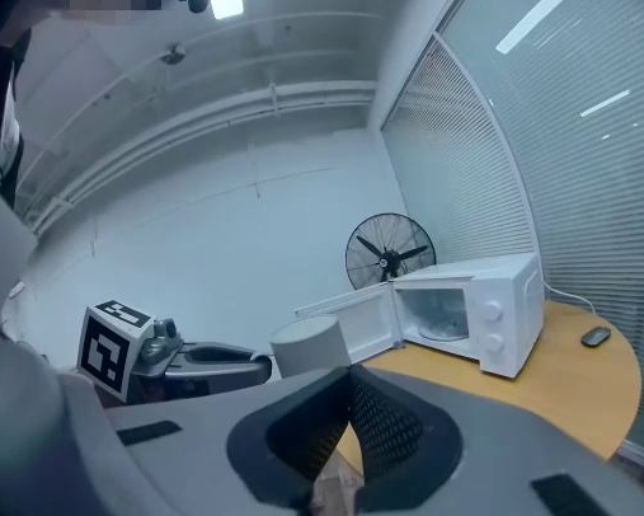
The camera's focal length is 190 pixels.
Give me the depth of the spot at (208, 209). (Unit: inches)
It's 75.3in away.

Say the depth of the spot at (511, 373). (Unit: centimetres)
Approximately 26.0cm.

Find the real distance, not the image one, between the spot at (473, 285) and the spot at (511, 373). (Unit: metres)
About 0.229m, straight-line.

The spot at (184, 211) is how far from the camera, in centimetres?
Looks like 191.0cm.

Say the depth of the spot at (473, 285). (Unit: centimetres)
Approximately 35.1cm.

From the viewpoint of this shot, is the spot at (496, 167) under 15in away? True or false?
False

